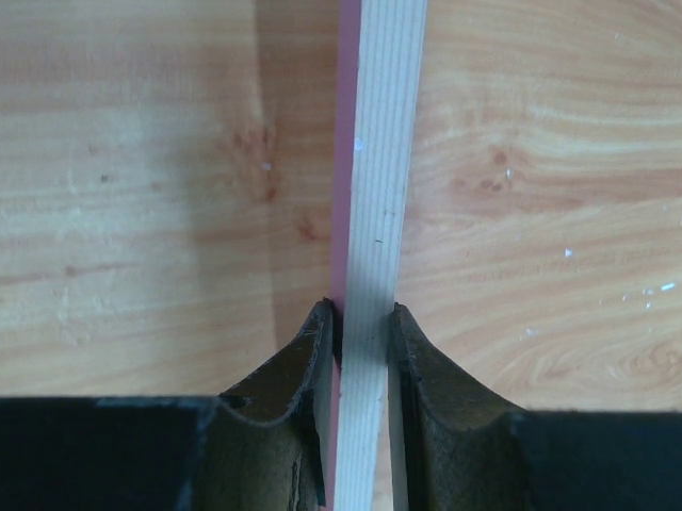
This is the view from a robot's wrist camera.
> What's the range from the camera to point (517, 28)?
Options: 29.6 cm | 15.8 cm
15.8 cm
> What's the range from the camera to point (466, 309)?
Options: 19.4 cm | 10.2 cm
19.4 cm
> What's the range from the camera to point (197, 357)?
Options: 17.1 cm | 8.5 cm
17.1 cm
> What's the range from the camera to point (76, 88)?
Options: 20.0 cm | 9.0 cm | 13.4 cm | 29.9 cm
13.4 cm
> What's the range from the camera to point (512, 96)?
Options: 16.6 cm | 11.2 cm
16.6 cm
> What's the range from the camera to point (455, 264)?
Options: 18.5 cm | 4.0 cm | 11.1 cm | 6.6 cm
18.5 cm
